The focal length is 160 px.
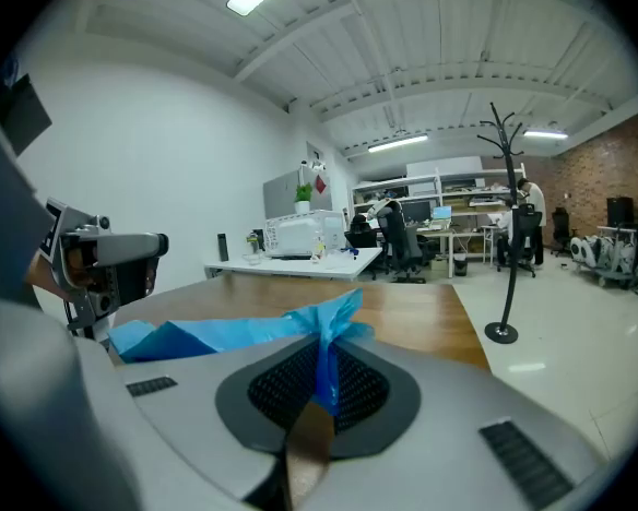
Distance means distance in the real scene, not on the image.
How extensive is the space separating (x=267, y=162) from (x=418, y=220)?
2.530m

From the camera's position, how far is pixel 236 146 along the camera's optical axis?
1294mm

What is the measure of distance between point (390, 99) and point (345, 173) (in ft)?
6.015

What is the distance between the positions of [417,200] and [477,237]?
1.339m

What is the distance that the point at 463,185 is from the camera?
2.444 metres

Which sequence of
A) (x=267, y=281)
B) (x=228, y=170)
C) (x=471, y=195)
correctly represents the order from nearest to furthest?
(x=267, y=281)
(x=228, y=170)
(x=471, y=195)

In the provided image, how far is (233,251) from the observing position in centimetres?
136.4

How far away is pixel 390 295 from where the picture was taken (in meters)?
0.381

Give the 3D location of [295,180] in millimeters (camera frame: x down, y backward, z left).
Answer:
(-660, -1366, 212)

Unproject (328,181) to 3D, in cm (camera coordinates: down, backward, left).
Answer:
(-78.1, -164.0, -9.4)

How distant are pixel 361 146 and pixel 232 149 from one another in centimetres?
292.7

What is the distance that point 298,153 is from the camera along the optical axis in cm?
186.6

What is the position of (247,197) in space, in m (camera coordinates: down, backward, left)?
(-0.556, -1.461, 0.692)

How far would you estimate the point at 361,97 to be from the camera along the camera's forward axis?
5.694ft

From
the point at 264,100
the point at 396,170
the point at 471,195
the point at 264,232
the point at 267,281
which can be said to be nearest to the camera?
the point at 267,281

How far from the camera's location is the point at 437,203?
263.3cm

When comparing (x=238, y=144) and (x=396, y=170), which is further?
(x=396, y=170)

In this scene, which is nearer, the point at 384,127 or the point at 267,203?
the point at 267,203

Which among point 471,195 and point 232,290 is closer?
point 232,290

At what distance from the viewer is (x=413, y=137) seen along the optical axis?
214.8cm

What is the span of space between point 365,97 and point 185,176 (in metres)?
2.456

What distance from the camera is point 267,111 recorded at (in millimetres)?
1530

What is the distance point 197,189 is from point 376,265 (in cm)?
264.4
